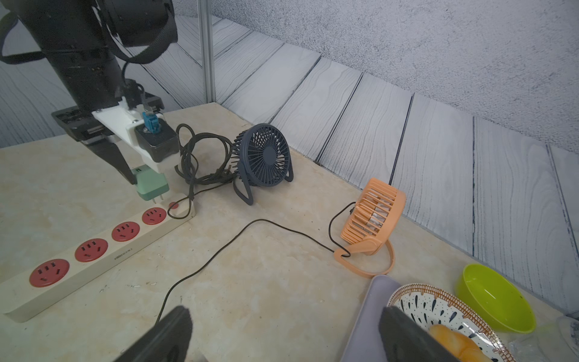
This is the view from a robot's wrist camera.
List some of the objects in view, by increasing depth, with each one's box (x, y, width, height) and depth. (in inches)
1. purple tray: [340, 275, 61, 87], 11.8 in
2. orange fan: [334, 178, 72, 100], 13.1 in
3. patterned bowl: [388, 283, 127, 79], 13.5 in
4. lime green bowl: [455, 264, 81, 69], 15.0 in
5. dark blue fan: [232, 123, 61, 82], 16.6 in

